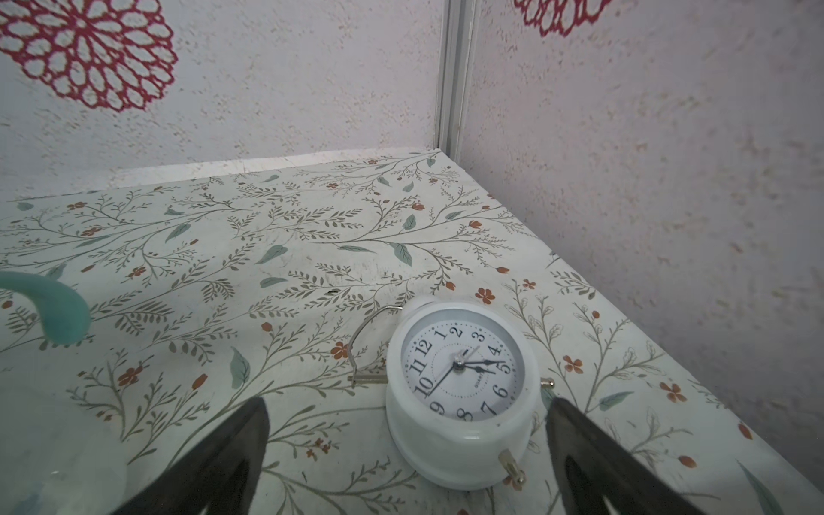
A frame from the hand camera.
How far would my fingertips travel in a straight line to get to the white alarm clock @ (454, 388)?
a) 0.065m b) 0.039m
a
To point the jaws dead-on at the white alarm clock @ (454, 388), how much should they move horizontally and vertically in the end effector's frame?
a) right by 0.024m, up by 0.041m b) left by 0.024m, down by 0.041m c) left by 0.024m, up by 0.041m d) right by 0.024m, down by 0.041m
d
